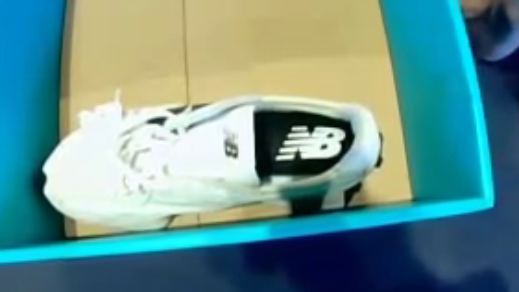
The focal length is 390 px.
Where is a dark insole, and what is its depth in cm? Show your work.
Location: (298, 145)
Edges: (255, 145), (351, 145)
Size in the image = 351 - 255 = 96 px
Real size ≈ 6.3 cm
Depth = focal length × real size / size in the image = 390 × 6.3 / 96 = 25.6 cm
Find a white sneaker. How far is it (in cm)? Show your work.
Location: (137, 169)
Edges: (210, 103), (213, 208)
Size in the image = √((213 - 210)² + (208 - 103)²) = 105 px
Real size ≈ 7.7 cm
Depth = focal length × real size / size in the image = 390 × 7.7 / 105 = 28.6 cm
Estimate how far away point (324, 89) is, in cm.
37.2
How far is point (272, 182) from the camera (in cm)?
25.7
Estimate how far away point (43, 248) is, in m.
0.22
